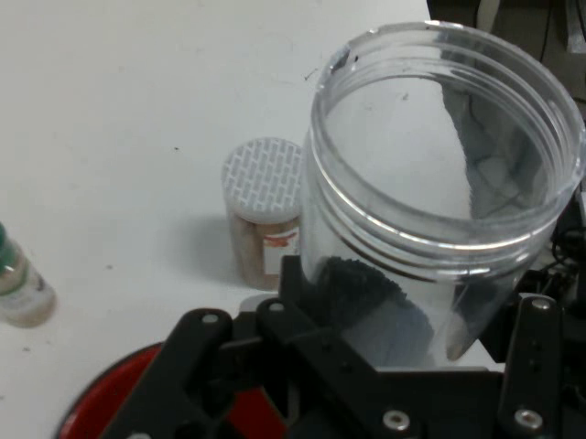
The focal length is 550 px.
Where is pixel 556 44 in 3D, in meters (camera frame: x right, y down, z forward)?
(0.677, -0.451, 1.441)

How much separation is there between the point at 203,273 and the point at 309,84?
0.811 ft

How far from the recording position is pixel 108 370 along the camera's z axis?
35.9 cm

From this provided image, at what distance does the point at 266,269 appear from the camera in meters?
0.428

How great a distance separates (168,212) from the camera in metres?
0.501

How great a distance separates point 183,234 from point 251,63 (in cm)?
22.8

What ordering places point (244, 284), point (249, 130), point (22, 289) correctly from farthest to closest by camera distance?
point (249, 130) → point (244, 284) → point (22, 289)

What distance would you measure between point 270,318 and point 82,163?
17.54 inches

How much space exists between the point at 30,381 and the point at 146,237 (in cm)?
14.3

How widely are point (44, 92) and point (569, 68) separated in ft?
4.170

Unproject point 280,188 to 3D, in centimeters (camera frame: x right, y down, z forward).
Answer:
(-0.9, -2.0, 37.1)

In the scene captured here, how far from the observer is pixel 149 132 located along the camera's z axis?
0.554 m

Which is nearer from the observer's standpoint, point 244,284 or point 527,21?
point 244,284

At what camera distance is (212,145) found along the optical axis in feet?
1.790

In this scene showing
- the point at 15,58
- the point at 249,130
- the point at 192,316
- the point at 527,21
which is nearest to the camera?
the point at 192,316

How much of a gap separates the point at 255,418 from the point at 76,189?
27.5 centimetres

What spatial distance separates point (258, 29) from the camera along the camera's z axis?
2.105 ft

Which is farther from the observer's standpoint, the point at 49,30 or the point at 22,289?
the point at 49,30

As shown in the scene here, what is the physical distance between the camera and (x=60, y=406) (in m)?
0.406

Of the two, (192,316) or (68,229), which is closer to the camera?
(192,316)

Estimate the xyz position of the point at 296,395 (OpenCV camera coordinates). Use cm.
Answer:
(0.1, 3.9, 12.1)

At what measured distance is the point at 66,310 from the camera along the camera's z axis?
448 millimetres

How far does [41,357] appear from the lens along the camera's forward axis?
42.7 cm
